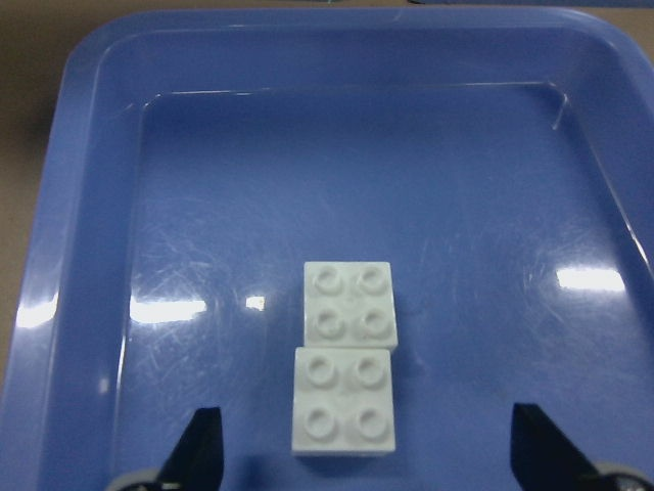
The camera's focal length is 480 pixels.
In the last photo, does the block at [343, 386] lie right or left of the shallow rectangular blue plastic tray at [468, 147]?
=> Left.
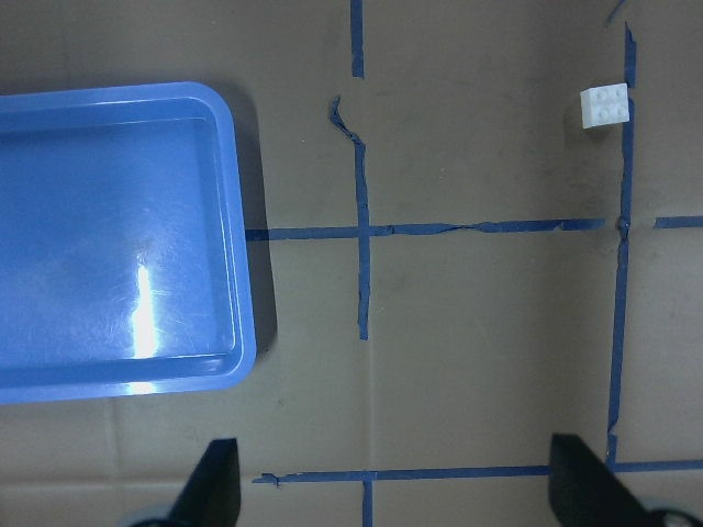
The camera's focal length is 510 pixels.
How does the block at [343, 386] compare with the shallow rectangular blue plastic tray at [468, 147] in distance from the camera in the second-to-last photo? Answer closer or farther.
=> Closer.
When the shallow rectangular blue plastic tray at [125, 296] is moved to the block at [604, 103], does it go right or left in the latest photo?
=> Right.
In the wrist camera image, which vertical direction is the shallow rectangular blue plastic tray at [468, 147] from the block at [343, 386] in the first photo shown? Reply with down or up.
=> Up.
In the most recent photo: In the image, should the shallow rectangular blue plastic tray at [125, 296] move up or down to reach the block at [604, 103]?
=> Up.
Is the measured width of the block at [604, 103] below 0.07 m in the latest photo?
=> Yes.
